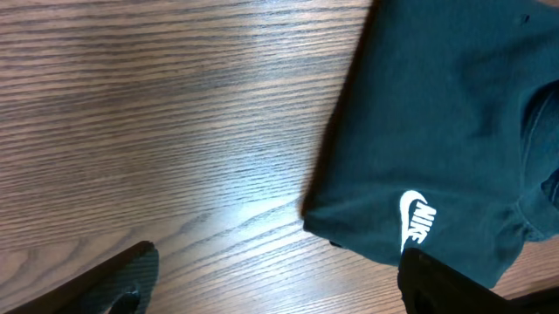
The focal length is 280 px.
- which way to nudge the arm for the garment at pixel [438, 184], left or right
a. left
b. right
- b.
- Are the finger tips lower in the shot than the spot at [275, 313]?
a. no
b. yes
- a.
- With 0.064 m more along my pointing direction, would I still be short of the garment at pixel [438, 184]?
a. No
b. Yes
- b.
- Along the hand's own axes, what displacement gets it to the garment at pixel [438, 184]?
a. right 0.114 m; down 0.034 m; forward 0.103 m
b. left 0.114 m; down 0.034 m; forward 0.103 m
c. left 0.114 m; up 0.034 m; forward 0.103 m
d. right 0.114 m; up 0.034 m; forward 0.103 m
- a.
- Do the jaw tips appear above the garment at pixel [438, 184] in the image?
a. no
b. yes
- a.
